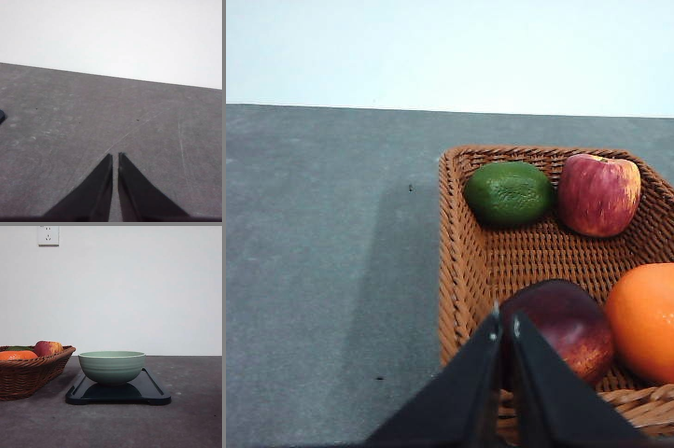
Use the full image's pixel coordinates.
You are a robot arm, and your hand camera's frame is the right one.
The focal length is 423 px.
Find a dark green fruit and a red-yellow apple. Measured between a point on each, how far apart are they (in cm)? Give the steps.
Dark green fruit: at (508, 193), depth: about 35.5 cm
Red-yellow apple: at (600, 193), depth: about 34.4 cm
Difference across the image: about 7.5 cm
Depth difference = 35.5 - 34.4 = 1.1 cm
Distance = sqrt(difference across the image^2 + depth difference^2) = sqrt(7.5^2 + 1.1^2) = 7.6 cm
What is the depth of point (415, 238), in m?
0.381
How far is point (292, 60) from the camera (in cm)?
63.8
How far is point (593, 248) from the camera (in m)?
0.371
